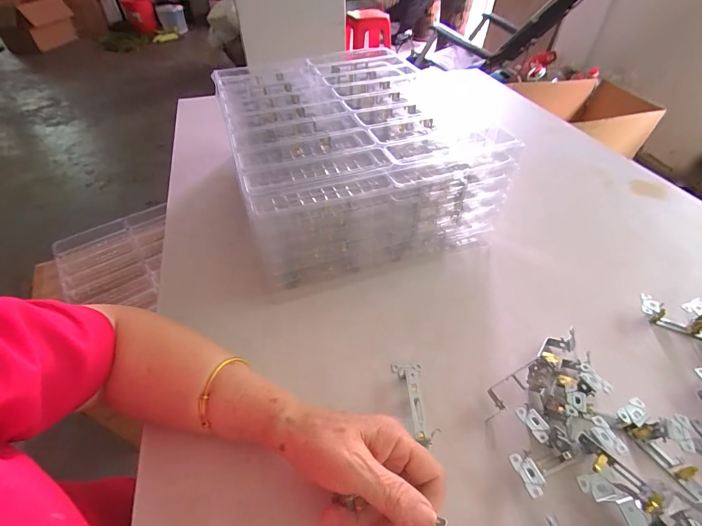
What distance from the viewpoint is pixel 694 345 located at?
1.336 feet

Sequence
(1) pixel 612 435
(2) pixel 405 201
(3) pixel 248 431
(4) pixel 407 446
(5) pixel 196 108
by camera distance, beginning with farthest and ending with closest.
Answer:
(5) pixel 196 108
(2) pixel 405 201
(1) pixel 612 435
(3) pixel 248 431
(4) pixel 407 446

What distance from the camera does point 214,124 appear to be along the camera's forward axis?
2.632 ft

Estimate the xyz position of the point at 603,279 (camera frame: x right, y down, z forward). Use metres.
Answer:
(0.351, 0.023, 0.471)

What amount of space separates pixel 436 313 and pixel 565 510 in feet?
0.713

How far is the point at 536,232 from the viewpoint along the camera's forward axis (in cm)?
55.1

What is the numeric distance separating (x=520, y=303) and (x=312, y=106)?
0.412 m

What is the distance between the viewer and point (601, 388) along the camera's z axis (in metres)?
0.348

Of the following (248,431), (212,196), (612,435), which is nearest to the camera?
(248,431)

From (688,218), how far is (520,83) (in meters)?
2.064

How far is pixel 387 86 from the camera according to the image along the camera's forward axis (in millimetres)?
588

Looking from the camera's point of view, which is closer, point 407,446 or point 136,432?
point 407,446

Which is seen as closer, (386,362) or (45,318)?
(45,318)

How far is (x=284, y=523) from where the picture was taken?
278mm

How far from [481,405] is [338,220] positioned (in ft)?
0.827

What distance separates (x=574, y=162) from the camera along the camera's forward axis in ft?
2.425

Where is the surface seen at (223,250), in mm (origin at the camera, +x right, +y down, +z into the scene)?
(-201, -20, 537)

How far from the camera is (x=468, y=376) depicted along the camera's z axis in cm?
37.3

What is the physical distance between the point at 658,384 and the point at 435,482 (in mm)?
313

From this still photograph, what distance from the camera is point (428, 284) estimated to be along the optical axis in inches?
18.22

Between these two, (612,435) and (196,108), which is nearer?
(612,435)

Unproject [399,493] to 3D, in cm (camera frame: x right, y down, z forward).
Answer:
(3.3, 15.5, 22.9)

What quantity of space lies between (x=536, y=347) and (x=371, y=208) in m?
0.252
